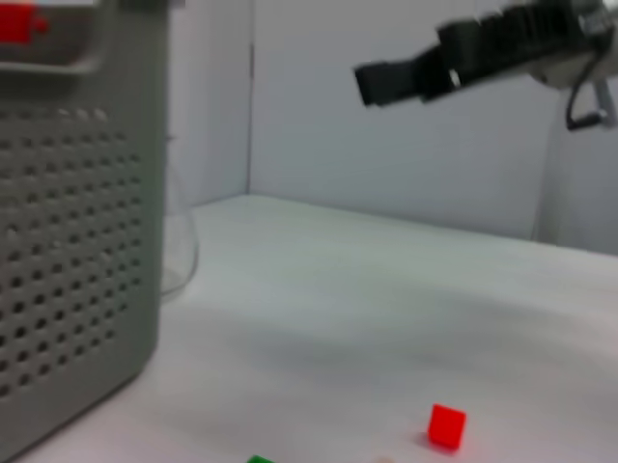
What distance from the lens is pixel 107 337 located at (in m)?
0.283

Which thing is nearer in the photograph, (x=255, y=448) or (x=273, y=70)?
(x=255, y=448)

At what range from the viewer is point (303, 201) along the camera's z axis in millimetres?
839

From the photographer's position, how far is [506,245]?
68.2cm

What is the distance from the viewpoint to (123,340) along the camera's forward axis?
0.291 metres

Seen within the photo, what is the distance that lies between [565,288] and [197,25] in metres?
0.492

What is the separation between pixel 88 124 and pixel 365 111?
0.572m

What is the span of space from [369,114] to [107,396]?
56.4cm

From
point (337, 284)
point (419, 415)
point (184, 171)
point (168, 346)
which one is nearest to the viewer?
point (419, 415)

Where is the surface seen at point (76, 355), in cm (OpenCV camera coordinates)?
(-10.0, 5.3, 26.3)

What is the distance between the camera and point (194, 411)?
0.974ft

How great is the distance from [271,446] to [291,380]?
0.207 feet

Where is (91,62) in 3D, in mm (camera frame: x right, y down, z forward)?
(-83, -68, 233)

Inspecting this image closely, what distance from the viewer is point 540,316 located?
46.7 centimetres

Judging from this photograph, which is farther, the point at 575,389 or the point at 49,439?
the point at 575,389

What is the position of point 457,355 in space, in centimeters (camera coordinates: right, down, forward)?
(10.1, 7.8, 38.6)

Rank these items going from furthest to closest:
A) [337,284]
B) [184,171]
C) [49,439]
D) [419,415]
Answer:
[184,171], [337,284], [419,415], [49,439]

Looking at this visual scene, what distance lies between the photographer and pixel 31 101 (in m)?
0.215

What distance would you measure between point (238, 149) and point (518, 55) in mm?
583

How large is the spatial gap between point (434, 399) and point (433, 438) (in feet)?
0.141

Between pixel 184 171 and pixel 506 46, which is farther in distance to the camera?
pixel 184 171

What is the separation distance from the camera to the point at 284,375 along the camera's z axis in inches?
13.42

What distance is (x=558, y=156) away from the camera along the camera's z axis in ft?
2.327
